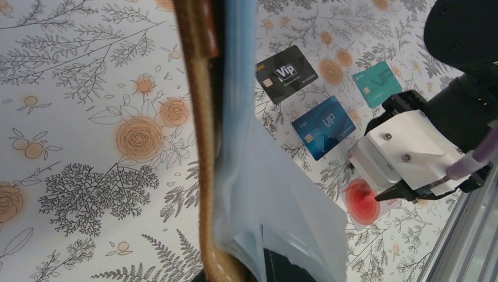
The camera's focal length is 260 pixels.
If the black card at (286, 73) stays put and the red-white card at (367, 210) is nudged so they separate, which way is the red-white card at (367, 210) nudged, right or left, as the camera sees it? Right
Which piece, left or right, would the red-white card at (367, 210) land in if the picture were sliced top to bottom at a point between the red-white card at (367, 210) and the black card at (286, 73)? Right
